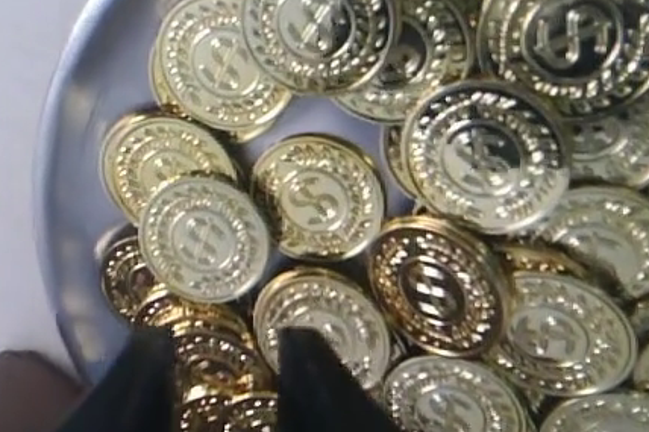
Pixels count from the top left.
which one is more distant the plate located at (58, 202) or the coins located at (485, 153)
the plate
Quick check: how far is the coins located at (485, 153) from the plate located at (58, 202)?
approx. 107 mm
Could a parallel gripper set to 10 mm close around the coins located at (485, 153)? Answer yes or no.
no
